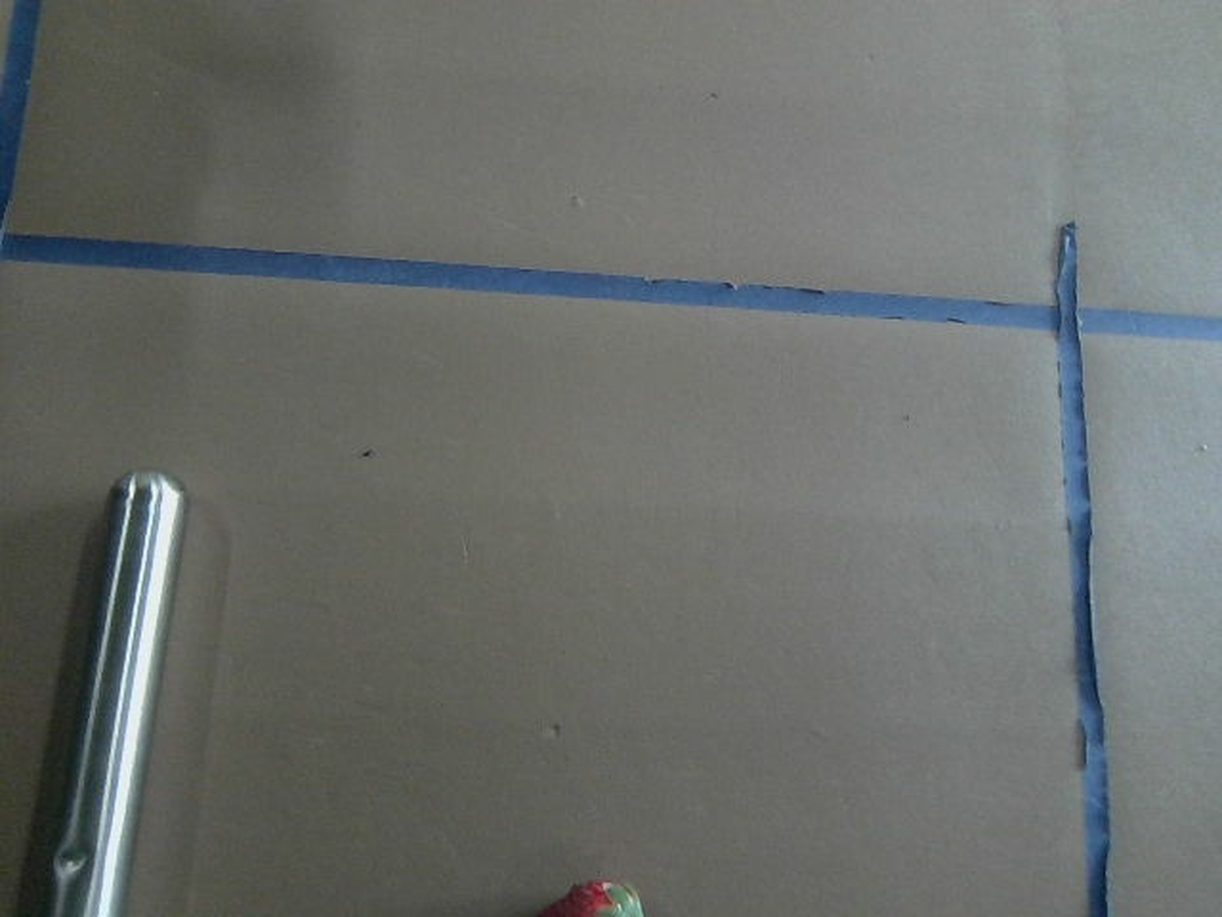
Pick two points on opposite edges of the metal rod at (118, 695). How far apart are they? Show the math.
Actual size ≈ 1.8 cm
Edge pixels: (88, 691), (154, 701)
Apparent size = √((154 − 88)² + (701 − 691)²) = 67 px
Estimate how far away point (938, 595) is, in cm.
29.3
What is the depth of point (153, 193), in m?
0.291
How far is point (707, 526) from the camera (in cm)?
28.9
